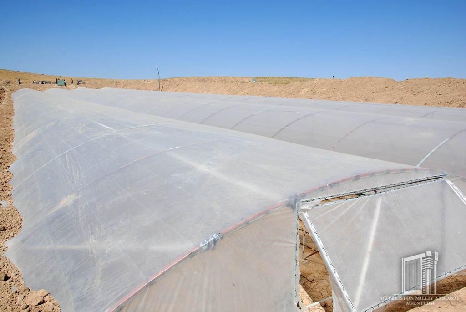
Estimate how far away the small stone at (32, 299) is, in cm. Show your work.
Endpoints: (24, 299), (43, 299)
Actual size: about 16.9 cm
Size in pixels = 43 - 24 = 19 px
Focal length: about 320 px
Distance = focal length * actual size / size in pixels = 320 * 16.9 / 19 = 284.6 cm
